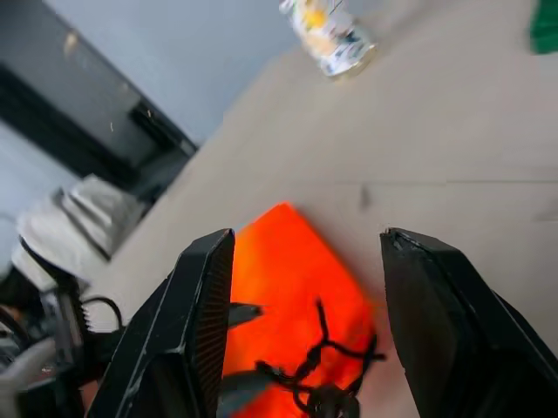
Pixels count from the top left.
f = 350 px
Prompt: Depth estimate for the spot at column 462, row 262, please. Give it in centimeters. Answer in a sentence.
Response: The spot at column 462, row 262 is at a depth of 7.1 cm.

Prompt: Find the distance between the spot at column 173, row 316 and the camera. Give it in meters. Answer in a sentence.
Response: From the lens, the spot at column 173, row 316 is about 0.061 m away.

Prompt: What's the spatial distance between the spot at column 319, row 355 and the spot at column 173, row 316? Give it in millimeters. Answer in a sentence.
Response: The direct distance between the spot at column 319, row 355 and the spot at column 173, row 316 works out to 136 mm.

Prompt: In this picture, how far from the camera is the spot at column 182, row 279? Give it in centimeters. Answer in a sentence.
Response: Along the camera's viewing axis, the spot at column 182, row 279 is 6.9 cm out.

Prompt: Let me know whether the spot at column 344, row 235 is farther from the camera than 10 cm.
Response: Yes

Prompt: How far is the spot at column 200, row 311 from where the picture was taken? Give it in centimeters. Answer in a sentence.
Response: The distance between the lens and the spot at column 200, row 311 is 6.3 cm.

